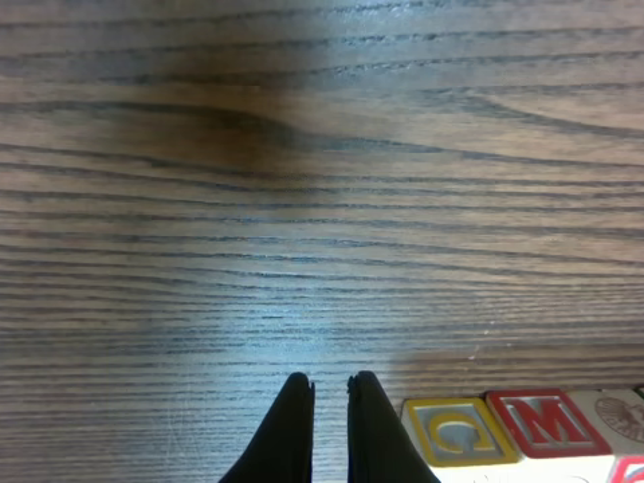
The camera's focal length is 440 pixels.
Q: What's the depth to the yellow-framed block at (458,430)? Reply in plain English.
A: Its depth is about 0.143m.
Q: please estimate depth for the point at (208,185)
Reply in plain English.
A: The point at (208,185) sits about 0.120m away.
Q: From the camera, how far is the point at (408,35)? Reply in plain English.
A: I'd say 0.110m.
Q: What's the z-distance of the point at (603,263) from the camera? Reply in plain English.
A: Roughly 0.142m.
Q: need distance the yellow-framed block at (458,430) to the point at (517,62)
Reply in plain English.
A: Best guess: 0.114m.
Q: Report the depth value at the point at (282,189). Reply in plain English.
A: About 0.122m from the camera.
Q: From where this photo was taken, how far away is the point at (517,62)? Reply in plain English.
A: 0.115m.
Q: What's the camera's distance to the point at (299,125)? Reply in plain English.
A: About 0.116m from the camera.
